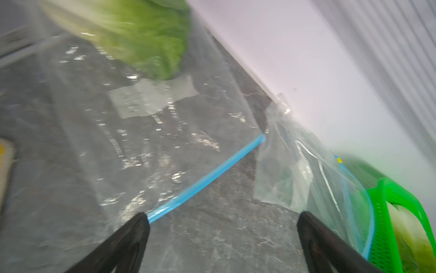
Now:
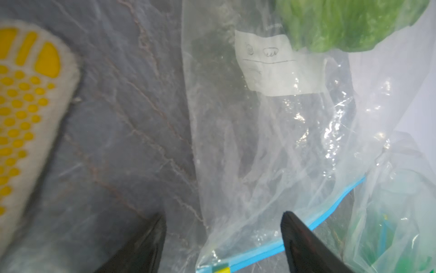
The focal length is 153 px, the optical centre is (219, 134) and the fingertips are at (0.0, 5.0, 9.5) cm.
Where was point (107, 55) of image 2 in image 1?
[28, 136]
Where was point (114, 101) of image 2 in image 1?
[36, 155]
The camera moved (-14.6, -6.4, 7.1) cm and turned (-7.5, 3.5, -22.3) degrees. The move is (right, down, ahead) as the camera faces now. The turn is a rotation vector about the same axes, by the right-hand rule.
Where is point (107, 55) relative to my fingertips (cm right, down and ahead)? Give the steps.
Same point in image 1: (28, 136)
Lens distortion: small
With the camera's turn undone = (28, 136) rotated by (7.5, -3.5, 22.3) degrees = (13, 31)
Disparity in x = 13 - 107 = -94 px
Pixels from centre = 13 - 219 = -206 px
Depth = (focal length * move right - pixels from centre * move ahead) / disparity = (153 * (-14.6) - (-206) * 7.1) / (-94) = (-2233.8 - (-1462.6)) / (-94) = -771.2 / (-94) = 8.2 cm
Right of the camera ≈ -6.0 cm
Down from the camera ≈ -4.0 cm
Offset = (right, down, depth) - fingertips = (-6.0, -4.0, 8.2) - (0.0, 5.0, 9.5) = (-6.0, -9.0, -1.3) cm
Would the fingertips close on that exact spot? no
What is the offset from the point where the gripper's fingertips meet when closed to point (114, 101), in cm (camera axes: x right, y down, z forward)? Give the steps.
Same point in image 1: (36, 155)
Lens distortion: small
With the camera's turn undone = (36, 155) rotated by (7.5, -3.5, 22.3) degrees = (18, 56)
Disparity in x = 18 - 114 = -96 px
Pixels from centre = 18 - 219 = -201 px
Depth = (focal length * move right - pixels from centre * move ahead) / disparity = (153 * (-14.6) - (-201) * 7.1) / (-96) = (-2233.8 - (-1427.1)) / (-96) = -806.7 / (-96) = 8.4 cm
Right of the camera = (x - centre x) * depth / focal length = (114 - 219) * 8.4 / 153 = -5.8 cm
Down from the camera = (y - centre y) * depth / focal length = (101 - 134) * 8.4 / 153 = -1.8 cm
Offset = (right, down, depth) - fingertips = (-5.8, -1.8, 8.4) - (0.0, 5.0, 9.5) = (-5.8, -6.8, -1.1) cm
Would the fingertips close on that exact spot? no
